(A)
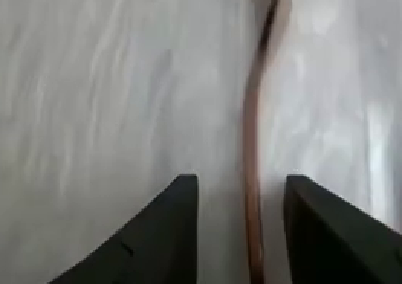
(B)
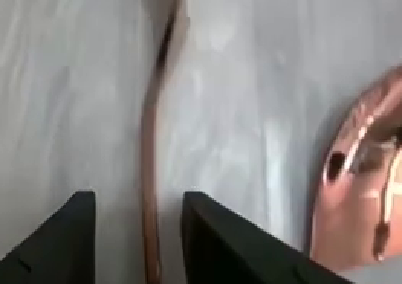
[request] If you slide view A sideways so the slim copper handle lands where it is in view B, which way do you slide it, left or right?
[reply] left
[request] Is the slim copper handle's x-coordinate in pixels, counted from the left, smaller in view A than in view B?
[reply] no
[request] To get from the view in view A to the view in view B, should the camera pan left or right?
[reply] right
